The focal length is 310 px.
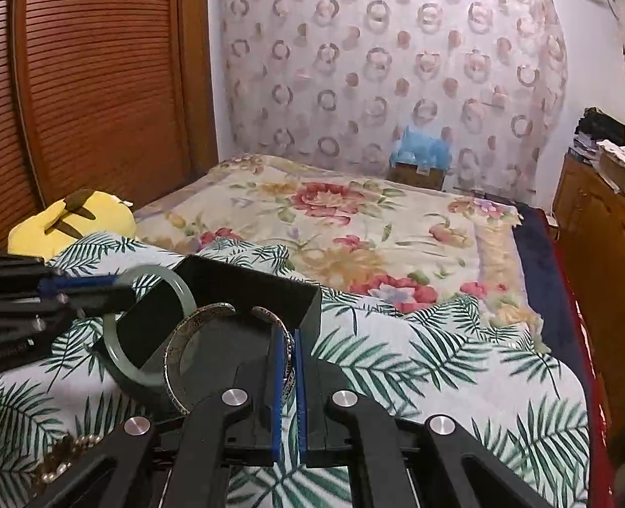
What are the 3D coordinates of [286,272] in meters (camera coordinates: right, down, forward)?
(-0.063, 0.046, 0.768)

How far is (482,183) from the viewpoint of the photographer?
1756 mm

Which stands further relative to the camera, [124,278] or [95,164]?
[95,164]

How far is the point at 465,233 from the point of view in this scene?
0.984 metres

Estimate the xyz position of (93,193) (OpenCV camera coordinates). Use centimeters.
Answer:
(-55.8, -16.0, 64.6)

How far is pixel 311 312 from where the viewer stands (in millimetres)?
217

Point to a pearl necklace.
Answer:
(60, 457)

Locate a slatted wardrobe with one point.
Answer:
[38, 69]

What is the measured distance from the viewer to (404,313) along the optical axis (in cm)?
64.2

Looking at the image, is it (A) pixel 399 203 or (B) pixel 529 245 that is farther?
(A) pixel 399 203

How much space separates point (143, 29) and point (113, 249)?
3.346 feet

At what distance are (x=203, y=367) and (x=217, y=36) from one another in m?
2.345

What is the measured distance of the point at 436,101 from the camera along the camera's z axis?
1650mm

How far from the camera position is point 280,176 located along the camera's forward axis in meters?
1.302

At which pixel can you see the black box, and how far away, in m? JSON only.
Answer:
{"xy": [260, 295], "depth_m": 0.251}

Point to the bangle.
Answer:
(113,345)

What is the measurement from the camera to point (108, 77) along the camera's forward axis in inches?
30.28

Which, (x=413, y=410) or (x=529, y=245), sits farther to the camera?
(x=529, y=245)

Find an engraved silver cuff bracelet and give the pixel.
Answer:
[175,356]

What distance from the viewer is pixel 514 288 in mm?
740

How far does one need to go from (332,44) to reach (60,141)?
5.394ft

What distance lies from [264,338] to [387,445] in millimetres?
208
